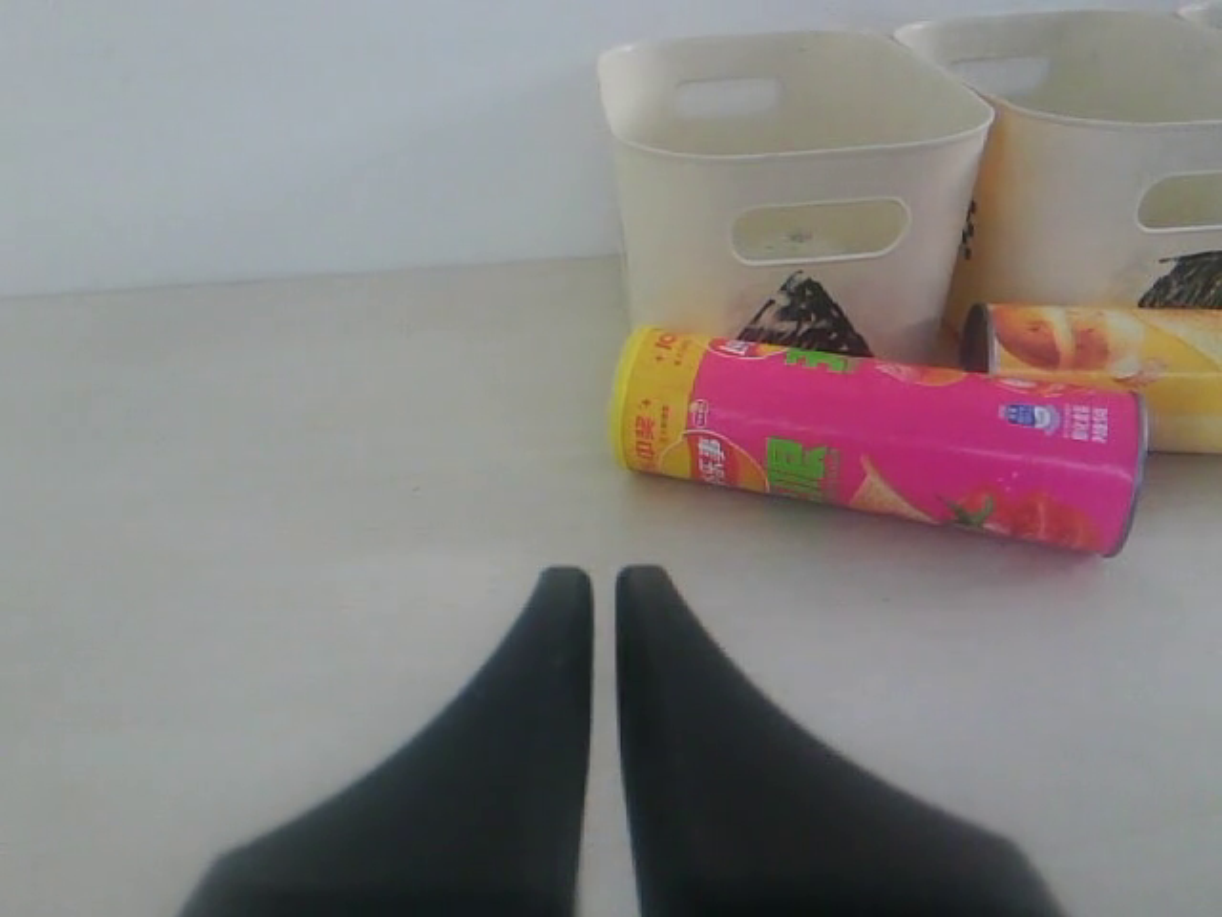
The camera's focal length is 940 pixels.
(1) I'm wondering whether the magenta tube at pixel <879, 440> is less wide than 10 centimeters. (Y/N)
Solution: Y.
(2) Determine the length of the magenta tube at pixel <879, 440>. [centimeters] No need to be exact. Leave out the unit.
Solution: 21
(3) what is distance of the magenta tube at pixel <879, 440> to the camera
[centimeters] No need to be exact. Leave out the unit.
Solution: 38
